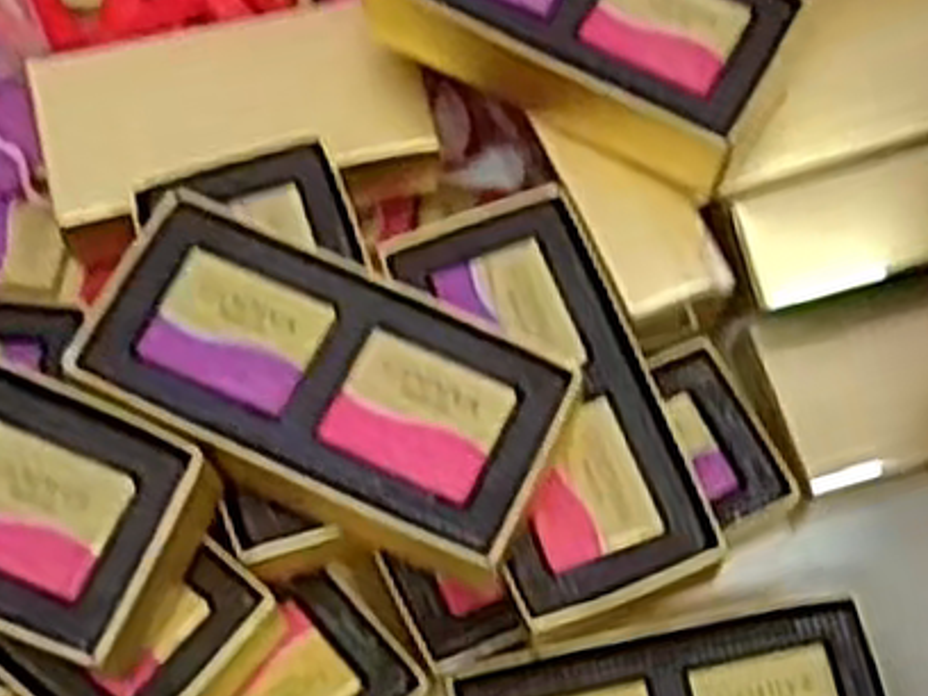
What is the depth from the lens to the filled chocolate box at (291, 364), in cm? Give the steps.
Edge pixels: (112, 276), (536, 488)
True size across the view ≈ 11.7 cm
Size in pixels = √((536 - 112)² + (488 - 276)²) = 474 px
Focal length ≈ 1530 px
Depth = focal length × true size / size in pixels = 1530 × 11.7 / 474 = 37.8 cm
